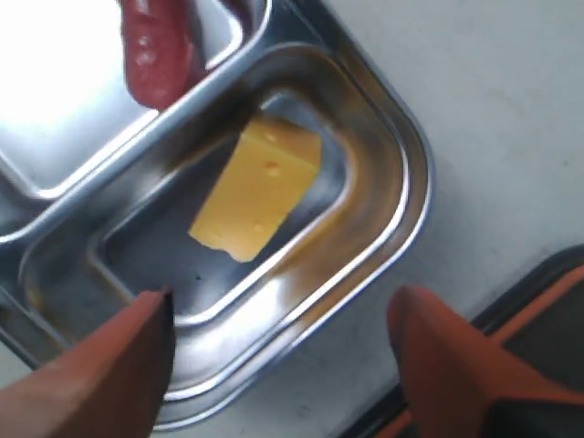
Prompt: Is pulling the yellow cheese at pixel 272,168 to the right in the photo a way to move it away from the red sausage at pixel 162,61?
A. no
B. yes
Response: B.

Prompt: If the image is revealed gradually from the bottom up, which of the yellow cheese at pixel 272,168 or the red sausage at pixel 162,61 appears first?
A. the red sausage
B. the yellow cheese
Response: B.

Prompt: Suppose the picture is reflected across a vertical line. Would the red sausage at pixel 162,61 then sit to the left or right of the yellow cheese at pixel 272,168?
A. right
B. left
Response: A.

